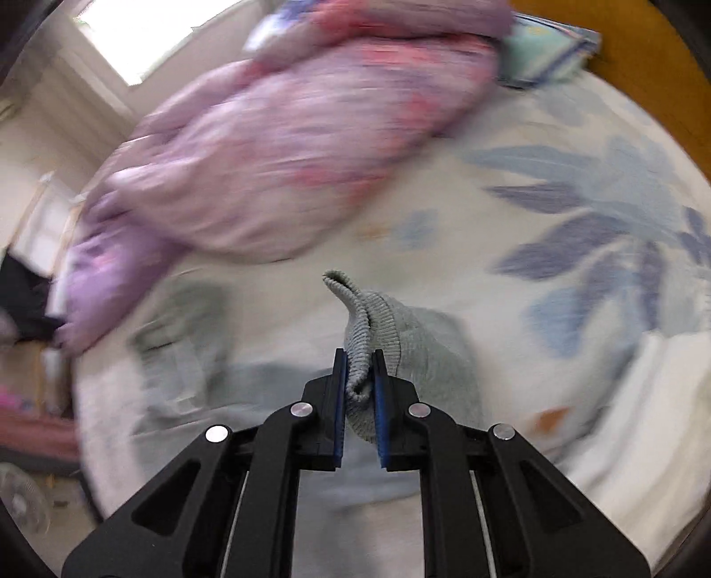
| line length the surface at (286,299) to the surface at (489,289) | 309 mm |
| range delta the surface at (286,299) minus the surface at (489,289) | 97 mm |
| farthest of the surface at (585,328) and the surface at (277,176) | The surface at (277,176) |
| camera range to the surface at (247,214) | 484 mm |
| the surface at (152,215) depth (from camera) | 536 mm |
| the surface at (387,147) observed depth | 453 mm |
